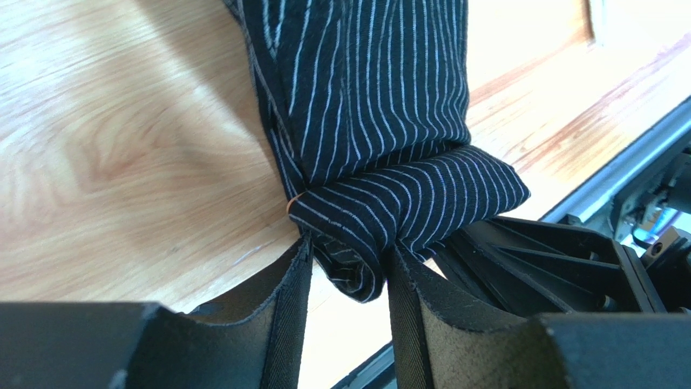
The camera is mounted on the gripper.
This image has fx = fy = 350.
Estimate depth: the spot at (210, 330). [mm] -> About 44 millimeters
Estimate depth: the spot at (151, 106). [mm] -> About 102 millimeters
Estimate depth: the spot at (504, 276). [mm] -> About 137 millimeters
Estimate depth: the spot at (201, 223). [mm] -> About 125 millimeters
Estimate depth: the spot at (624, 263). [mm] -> About 137 millimeters
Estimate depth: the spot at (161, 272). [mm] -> About 124 millimeters
